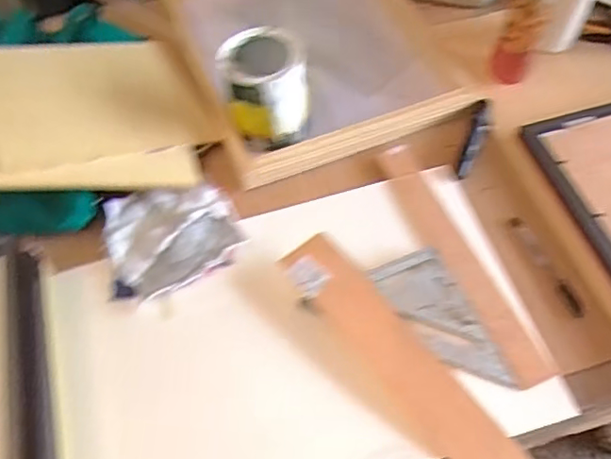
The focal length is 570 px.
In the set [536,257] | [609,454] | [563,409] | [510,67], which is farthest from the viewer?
[609,454]

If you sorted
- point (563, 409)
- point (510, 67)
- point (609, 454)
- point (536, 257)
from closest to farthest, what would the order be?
point (563, 409), point (536, 257), point (510, 67), point (609, 454)

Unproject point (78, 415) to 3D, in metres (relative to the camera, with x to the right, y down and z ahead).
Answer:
(-0.248, 0.202, 0.628)

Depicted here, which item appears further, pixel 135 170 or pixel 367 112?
pixel 367 112

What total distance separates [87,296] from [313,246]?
0.935 feet

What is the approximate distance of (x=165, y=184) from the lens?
77.0 centimetres

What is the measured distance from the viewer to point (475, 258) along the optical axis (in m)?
0.696

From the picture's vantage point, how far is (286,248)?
0.712 meters

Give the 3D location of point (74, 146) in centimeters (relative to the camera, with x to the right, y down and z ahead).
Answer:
(-30.1, -10.8, 75.1)

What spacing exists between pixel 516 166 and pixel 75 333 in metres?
0.591

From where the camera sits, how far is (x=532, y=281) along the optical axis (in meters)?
0.680

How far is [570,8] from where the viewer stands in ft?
2.661

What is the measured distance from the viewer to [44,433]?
0.602 meters

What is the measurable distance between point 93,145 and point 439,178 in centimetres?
46.2

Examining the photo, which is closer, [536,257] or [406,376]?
[406,376]

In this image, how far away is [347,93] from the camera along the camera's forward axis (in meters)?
0.865

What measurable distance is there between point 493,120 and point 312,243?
0.322 m

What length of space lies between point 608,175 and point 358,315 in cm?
36.8

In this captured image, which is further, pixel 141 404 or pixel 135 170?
pixel 135 170

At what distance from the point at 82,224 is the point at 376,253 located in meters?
0.383

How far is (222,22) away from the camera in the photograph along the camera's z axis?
93.3cm

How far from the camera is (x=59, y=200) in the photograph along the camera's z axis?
2.377 feet

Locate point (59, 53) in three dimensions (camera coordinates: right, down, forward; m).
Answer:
(-0.360, -0.258, 0.843)
